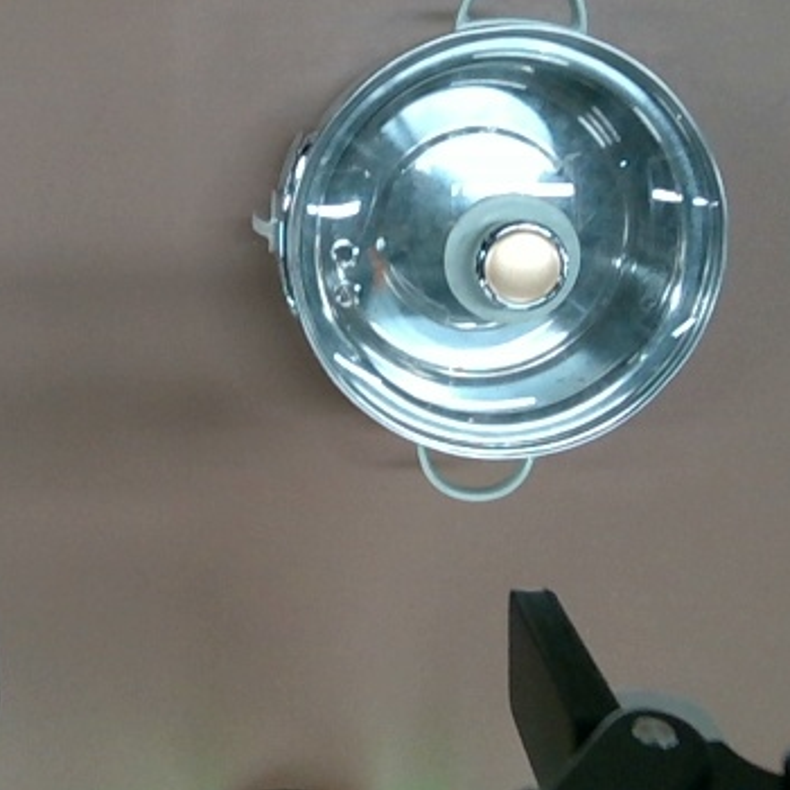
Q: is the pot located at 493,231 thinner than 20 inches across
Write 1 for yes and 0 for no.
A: 1
